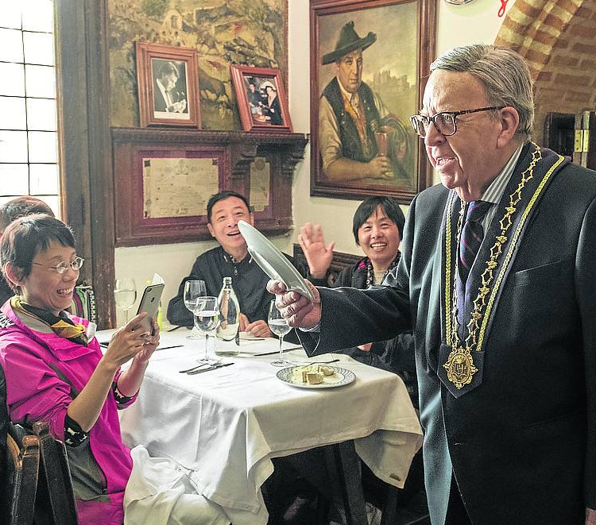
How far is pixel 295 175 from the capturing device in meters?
5.08

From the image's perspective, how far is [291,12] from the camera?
4909mm

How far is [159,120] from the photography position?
436cm

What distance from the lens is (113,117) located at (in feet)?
13.9

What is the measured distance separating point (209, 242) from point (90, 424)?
2518mm

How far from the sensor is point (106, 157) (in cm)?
422

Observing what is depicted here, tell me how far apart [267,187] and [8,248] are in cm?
265

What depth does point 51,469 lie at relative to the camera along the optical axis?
2.06m

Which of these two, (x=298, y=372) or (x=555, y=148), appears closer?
(x=298, y=372)

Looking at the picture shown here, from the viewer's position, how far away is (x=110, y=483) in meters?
2.50

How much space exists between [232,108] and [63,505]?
3.10 meters

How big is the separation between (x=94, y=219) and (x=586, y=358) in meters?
3.22

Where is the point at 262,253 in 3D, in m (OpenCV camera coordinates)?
(-0.09, -0.02, 1.90)

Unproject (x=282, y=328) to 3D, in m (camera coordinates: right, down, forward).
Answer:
(-0.06, 0.27, 3.10)

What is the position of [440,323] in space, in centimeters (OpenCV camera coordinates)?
(34, 14, 178)

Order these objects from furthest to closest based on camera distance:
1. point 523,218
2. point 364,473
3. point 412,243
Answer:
point 364,473 > point 412,243 > point 523,218

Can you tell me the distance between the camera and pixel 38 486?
2.12 m

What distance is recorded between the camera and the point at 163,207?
4.50 meters

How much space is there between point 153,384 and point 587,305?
193cm

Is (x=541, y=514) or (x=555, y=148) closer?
(x=541, y=514)

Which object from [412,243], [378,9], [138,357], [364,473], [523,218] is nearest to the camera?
[523,218]

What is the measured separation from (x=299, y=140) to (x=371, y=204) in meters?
1.35

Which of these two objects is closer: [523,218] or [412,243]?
[523,218]
